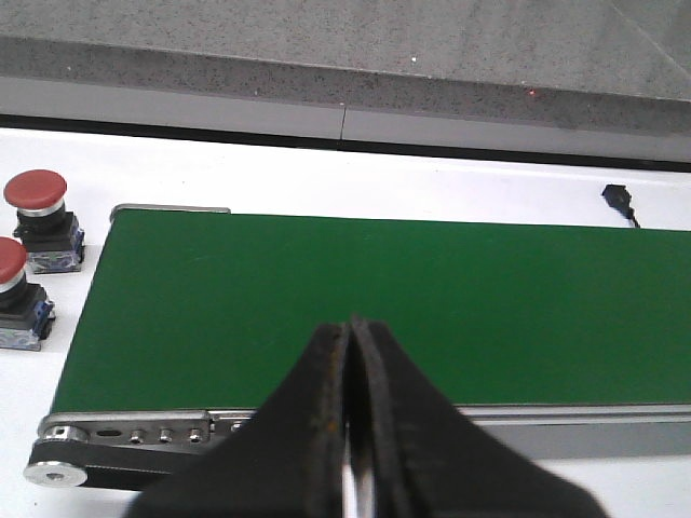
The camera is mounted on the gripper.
How far away from the viewer does the surface at (590, 245) sit?
A) 22 centimetres
B) 40 centimetres

B) 40 centimetres

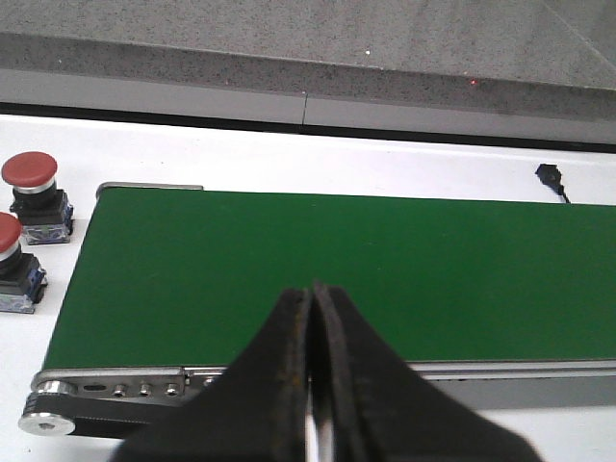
How far away from the viewer does the surface at (318, 346) sit?
A) 20 centimetres
B) 39 centimetres
C) 11 centimetres

C) 11 centimetres

